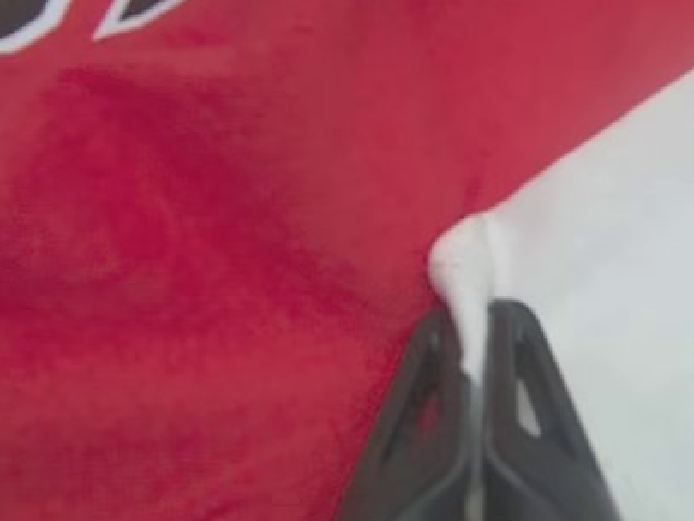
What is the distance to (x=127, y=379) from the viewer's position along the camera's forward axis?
87 mm

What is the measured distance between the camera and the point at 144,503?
87mm

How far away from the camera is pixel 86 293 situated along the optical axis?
88 mm

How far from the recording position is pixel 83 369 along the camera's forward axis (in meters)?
0.087

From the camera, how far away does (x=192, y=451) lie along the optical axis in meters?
0.087

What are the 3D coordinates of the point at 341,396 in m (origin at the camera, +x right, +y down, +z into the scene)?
(0.000, 0.014, 0.090)

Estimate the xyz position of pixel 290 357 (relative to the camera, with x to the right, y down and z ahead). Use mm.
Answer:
(-6, 10, 90)

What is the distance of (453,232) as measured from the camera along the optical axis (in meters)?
0.096

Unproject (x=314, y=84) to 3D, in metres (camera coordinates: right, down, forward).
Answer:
(-0.003, -0.018, 0.085)

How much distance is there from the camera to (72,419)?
86mm

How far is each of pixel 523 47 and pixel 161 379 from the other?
6.4 cm

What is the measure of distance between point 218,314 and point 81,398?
0.049 ft

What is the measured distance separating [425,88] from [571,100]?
0.021m

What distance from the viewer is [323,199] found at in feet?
0.291

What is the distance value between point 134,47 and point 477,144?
4.3 centimetres

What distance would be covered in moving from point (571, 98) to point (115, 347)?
2.53 inches

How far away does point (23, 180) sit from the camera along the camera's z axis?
0.084 metres

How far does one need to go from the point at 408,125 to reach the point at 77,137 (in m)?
0.036
